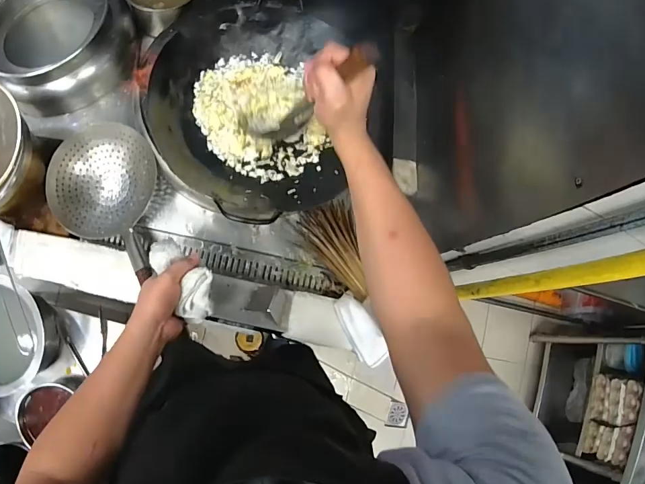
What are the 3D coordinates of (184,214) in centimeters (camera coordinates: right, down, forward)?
(-27.6, -5.7, 79.7)

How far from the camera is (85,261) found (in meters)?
0.665

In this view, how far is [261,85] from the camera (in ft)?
2.608

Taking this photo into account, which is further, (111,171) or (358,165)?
(111,171)

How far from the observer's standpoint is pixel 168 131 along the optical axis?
2.323ft

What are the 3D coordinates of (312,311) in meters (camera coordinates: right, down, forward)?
(-0.016, 0.126, 0.753)

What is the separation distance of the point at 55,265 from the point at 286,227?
1.518ft

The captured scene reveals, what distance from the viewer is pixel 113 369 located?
1.403 ft

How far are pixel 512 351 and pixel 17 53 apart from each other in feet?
6.707

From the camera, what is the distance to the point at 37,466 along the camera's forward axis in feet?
1.037

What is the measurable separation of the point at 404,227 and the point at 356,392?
1210 millimetres

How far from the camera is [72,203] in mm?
718

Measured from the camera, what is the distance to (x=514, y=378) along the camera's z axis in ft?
5.358

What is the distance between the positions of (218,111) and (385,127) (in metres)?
0.351

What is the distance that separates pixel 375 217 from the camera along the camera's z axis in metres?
0.461

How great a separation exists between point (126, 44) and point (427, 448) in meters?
0.916

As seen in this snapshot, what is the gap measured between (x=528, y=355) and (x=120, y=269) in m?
1.701

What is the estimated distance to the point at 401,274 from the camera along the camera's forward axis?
44.3 cm

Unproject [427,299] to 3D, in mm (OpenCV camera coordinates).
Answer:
(112, 57, 423)
